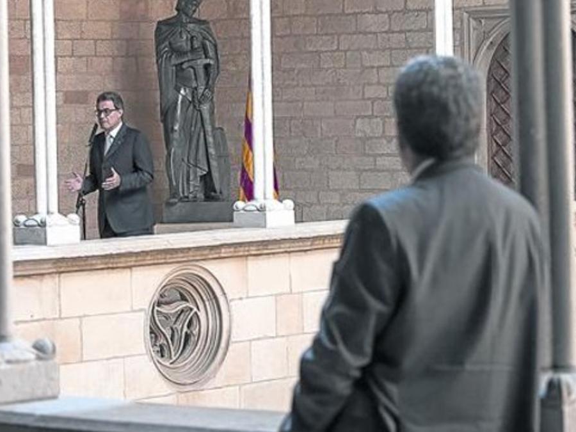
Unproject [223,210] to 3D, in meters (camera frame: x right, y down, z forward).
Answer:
(-0.47, -0.04, 14.76)

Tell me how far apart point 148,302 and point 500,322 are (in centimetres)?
759

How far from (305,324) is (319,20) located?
5.46 meters

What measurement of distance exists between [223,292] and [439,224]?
8.04 meters

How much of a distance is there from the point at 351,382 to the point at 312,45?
45.1 ft

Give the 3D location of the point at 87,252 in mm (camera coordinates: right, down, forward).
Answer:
(-1014, 184, 10198)

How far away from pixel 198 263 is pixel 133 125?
5.97m

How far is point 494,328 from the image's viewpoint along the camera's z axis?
3.16 m

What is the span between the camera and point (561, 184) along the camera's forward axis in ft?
13.6

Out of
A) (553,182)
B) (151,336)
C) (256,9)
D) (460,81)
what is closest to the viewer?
(460,81)

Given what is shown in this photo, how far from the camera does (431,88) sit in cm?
314

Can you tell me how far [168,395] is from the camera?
35.6ft

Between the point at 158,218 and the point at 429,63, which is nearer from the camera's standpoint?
the point at 429,63

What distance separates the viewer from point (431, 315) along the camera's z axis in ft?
10.3

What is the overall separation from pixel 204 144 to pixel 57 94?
6.05ft

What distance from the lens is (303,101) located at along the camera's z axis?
55.4 feet

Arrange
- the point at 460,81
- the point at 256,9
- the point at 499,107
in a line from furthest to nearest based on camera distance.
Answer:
the point at 499,107
the point at 256,9
the point at 460,81

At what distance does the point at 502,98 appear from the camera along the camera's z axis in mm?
16281

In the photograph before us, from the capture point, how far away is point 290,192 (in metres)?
16.9

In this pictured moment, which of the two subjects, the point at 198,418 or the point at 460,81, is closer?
the point at 460,81

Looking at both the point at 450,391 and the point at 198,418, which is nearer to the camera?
the point at 450,391

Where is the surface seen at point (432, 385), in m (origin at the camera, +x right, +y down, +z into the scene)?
(0.23, 0.27, 3.16)

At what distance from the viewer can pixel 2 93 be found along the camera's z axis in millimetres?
5070
